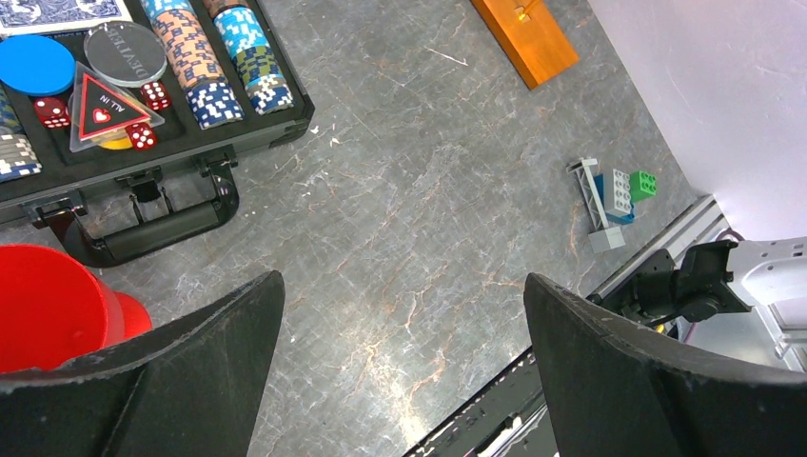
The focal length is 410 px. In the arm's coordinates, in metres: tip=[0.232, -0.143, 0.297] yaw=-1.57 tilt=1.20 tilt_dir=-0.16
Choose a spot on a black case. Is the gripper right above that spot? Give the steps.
Black case: at (82, 175)
Spot straight below the gripper: (293, 326)
Gap right in the image ~ -0.176 m
Gap up in the image ~ 0.107 m
Image right, in the arm's axes = (cos(yaw), sin(yaw)) = (cos(-1.57), sin(-1.57)) = (0.001, -1.000)
Image up, in the arm's axes = (-sin(yaw), cos(yaw)) = (1.000, 0.001)
Move = gap right * image right + gap up * image up = -0.176 * (0.001, -1.000) + 0.107 * (1.000, 0.001) = (0.107, 0.176) m
Target = tip + move = (0.232, -0.143) + (0.107, 0.176) = (0.339, 0.033) m
Length of the move = sqrt(0.107**2 + 0.176**2) = 0.206 m
Lined up (within 0.02 m)? 0.206 >= 0.02, so no
